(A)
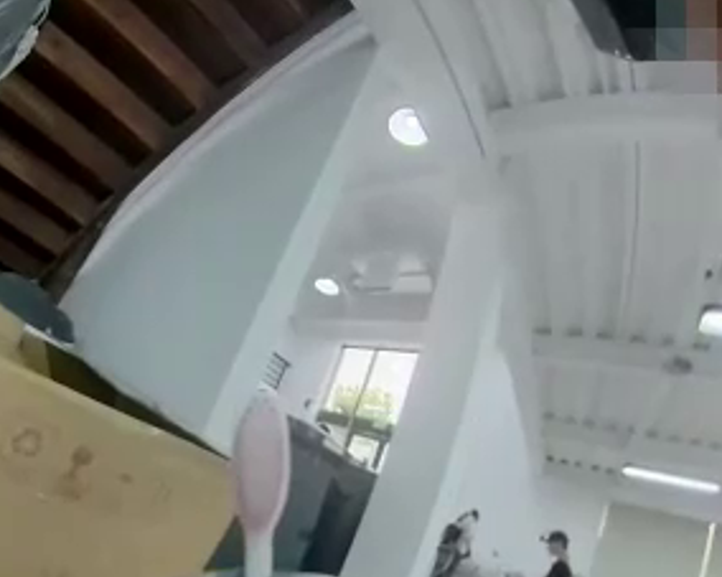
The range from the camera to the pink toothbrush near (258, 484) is 0.08 m.
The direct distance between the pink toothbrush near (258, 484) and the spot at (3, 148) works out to 2.30 m.
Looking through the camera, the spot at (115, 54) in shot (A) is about 1.40 m away.
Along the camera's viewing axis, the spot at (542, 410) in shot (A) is 4.61 m out.
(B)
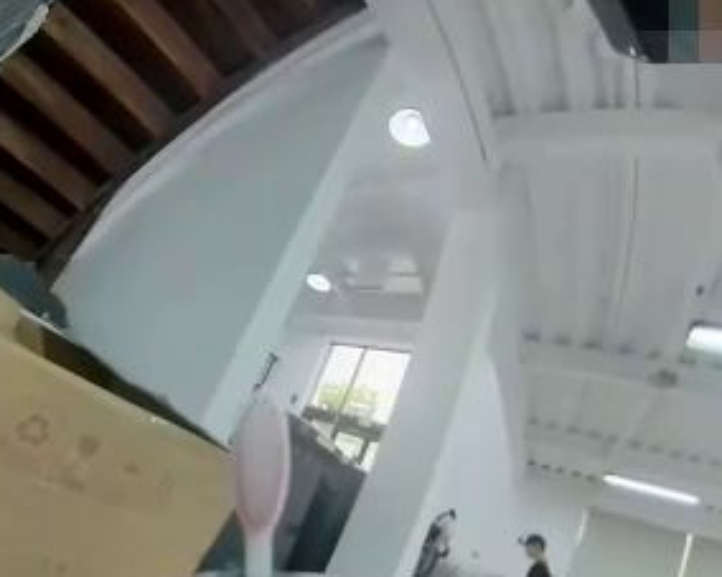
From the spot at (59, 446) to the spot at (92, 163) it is 1.94 m.
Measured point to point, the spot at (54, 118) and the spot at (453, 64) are 1.73 m apart.
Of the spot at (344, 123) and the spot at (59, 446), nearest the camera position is the spot at (59, 446).
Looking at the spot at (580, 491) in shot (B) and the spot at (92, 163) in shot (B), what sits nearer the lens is the spot at (92, 163) in shot (B).
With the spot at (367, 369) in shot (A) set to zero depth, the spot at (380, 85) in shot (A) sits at -1.76 m.
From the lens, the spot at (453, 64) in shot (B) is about 1.53 m away.
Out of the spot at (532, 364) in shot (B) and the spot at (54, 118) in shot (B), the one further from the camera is the spot at (532, 364) in shot (B).
